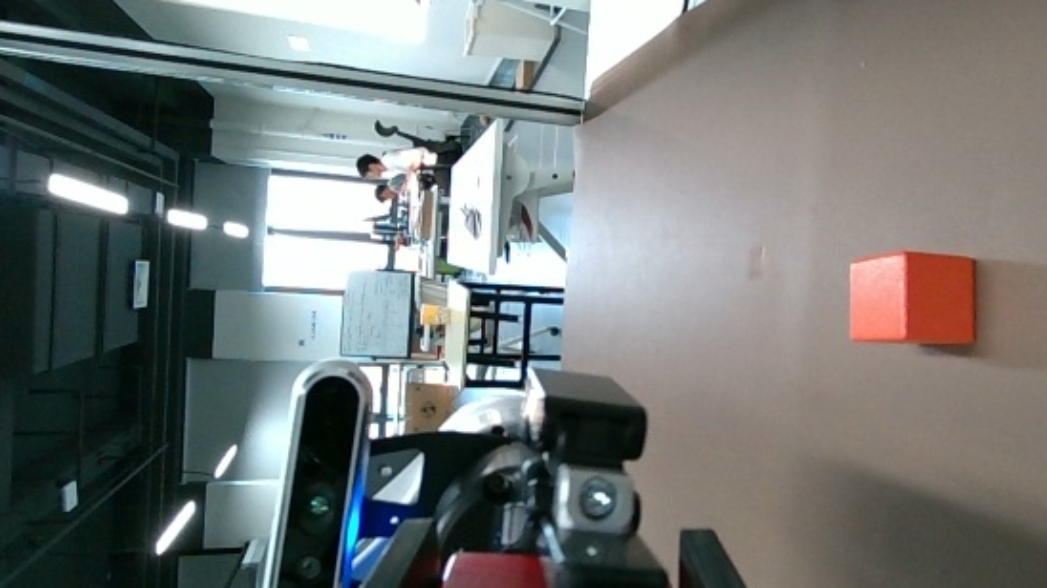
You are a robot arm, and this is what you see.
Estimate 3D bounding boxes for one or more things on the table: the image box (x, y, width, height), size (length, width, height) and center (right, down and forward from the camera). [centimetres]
orange-red cube: [850, 252, 126, 92], [4.8, 3.8, 5.2], [21.9, 0.4, 38.8] cm

